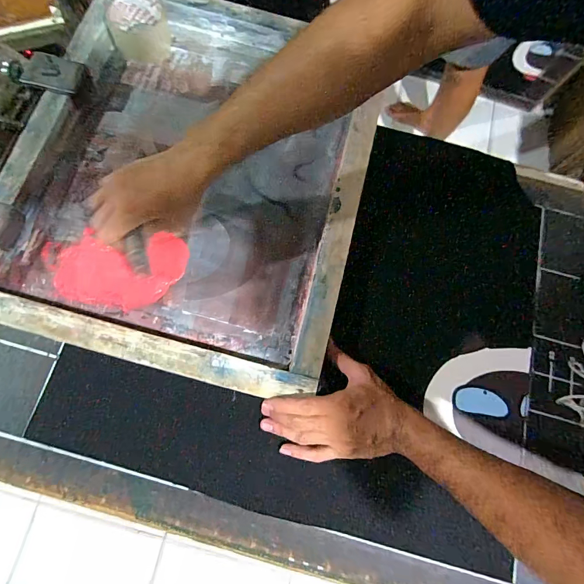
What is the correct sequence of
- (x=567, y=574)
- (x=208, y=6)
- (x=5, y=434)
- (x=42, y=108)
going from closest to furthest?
1. (x=567, y=574)
2. (x=5, y=434)
3. (x=42, y=108)
4. (x=208, y=6)

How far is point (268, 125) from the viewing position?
0.332 metres

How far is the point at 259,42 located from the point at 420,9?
0.388m

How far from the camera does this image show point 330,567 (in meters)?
0.407

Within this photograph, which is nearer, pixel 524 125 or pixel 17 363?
pixel 17 363

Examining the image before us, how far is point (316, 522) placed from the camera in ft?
1.367

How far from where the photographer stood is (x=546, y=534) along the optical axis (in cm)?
27.8

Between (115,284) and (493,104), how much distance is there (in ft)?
5.395

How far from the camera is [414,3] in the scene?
0.258 meters

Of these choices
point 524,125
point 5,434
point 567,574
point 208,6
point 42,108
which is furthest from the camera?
point 524,125

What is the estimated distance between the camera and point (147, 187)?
34.1cm

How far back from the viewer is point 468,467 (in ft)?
1.117

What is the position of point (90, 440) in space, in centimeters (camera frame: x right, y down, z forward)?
(-24.3, 17.9, 40.6)

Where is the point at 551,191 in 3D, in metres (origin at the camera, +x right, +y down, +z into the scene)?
(0.397, -0.154, 0.563)

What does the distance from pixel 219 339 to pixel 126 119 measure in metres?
0.360

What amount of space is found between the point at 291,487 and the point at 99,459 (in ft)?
0.761

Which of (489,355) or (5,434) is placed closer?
(5,434)

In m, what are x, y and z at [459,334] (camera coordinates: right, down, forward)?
(0.257, 0.066, 0.560)

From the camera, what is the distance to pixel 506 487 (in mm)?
317

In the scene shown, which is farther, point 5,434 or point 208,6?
point 208,6

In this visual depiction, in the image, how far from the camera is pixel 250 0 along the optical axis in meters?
1.532

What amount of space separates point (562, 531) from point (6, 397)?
57.0cm

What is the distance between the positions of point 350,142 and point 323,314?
0.845 ft
